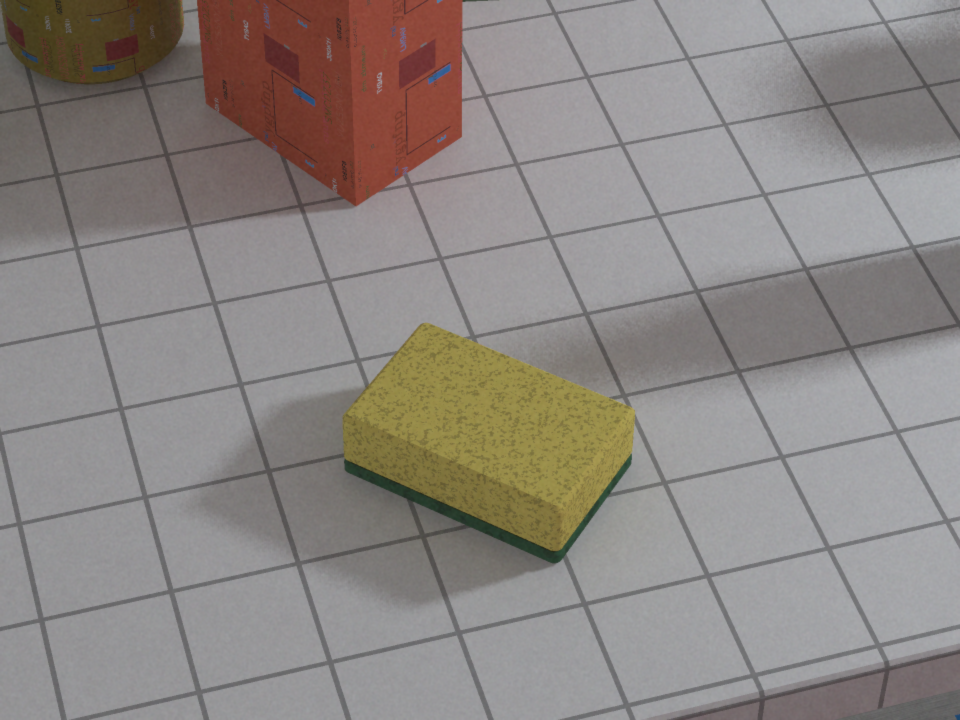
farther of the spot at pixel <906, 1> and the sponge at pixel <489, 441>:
The spot at pixel <906, 1>.
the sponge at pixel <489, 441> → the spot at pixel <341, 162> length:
18 cm.
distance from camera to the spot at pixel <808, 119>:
113 cm.
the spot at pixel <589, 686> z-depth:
91 cm.
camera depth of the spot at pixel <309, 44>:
104 cm.
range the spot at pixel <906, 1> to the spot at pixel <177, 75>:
33 cm.
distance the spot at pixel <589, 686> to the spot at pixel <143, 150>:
34 cm.
